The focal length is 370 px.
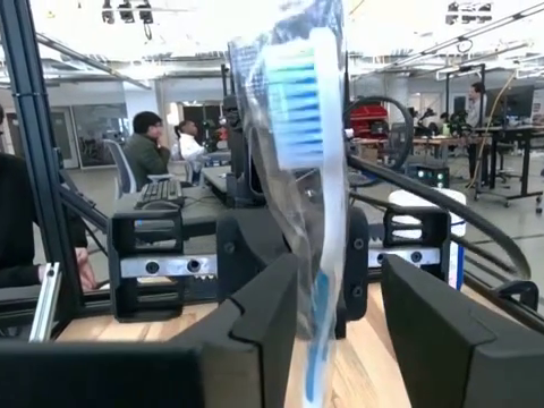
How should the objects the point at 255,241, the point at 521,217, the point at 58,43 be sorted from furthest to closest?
the point at 58,43, the point at 521,217, the point at 255,241

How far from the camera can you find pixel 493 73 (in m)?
4.988

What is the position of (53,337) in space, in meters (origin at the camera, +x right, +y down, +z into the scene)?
(-0.351, 0.215, 0.625)

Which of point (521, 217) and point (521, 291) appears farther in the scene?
point (521, 217)

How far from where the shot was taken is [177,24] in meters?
5.069

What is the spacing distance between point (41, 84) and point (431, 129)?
17.718ft

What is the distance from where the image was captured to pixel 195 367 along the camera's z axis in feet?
0.116

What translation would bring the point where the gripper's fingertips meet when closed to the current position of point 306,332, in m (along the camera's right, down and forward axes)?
(-0.008, 0.025, 0.019)

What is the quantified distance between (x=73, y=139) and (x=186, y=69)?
1796 millimetres

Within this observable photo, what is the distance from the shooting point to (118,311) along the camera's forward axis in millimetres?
192

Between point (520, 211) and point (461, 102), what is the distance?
1805 millimetres

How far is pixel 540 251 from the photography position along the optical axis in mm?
3011

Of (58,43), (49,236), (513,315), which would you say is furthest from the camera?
(58,43)

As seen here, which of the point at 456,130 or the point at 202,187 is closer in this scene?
the point at 202,187

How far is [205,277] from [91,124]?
18.574 ft

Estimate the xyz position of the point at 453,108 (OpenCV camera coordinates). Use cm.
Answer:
(265.7, -140.0, 515.7)

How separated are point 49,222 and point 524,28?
241.75 inches

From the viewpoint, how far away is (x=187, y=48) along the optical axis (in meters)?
5.166

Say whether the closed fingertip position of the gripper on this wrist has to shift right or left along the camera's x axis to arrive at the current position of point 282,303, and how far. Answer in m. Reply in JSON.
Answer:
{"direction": "left", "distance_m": 0.018}

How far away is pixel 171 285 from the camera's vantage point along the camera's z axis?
206 millimetres

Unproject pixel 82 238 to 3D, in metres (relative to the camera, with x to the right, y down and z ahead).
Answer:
(-0.338, 0.062, 0.690)

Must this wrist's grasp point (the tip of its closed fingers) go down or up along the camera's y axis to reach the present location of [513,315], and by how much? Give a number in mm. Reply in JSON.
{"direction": "down", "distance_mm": 162}

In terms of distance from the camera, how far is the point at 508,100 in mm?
4428

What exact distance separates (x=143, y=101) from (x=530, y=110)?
5.092 m

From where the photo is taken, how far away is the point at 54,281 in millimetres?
639

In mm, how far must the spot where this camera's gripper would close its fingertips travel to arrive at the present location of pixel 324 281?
13
